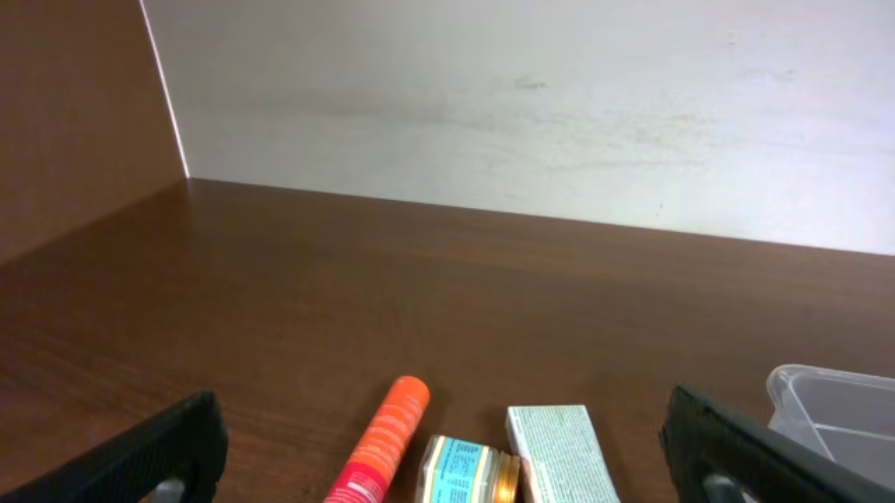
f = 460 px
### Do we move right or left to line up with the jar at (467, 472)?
Right.

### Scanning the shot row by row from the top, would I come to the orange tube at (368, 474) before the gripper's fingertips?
No.

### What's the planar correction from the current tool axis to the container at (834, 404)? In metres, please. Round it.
Right by 0.24 m, then down by 0.13 m.

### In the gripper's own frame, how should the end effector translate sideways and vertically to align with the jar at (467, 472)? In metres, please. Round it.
Right by 0.01 m, then down by 0.14 m.

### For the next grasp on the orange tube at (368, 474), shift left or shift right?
Left.

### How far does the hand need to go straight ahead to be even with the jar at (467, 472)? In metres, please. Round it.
0.09 m.

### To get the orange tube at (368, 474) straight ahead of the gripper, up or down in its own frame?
Down.

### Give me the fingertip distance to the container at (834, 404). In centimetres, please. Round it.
31 cm.

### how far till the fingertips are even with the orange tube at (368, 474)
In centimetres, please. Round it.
10 cm.

